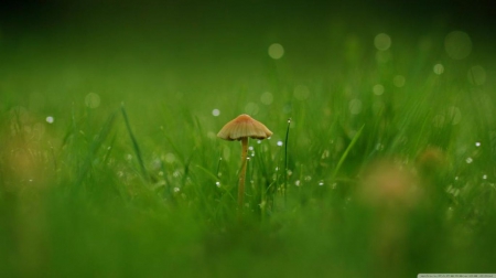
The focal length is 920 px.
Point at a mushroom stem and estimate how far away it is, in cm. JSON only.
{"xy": [243, 172], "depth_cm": 39.4}
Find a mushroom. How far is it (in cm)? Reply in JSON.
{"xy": [243, 135], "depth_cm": 40.1}
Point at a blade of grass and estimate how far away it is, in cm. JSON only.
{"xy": [135, 145], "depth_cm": 42.7}
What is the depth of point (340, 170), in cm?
43.1
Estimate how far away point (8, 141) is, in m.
0.45
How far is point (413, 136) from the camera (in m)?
0.44
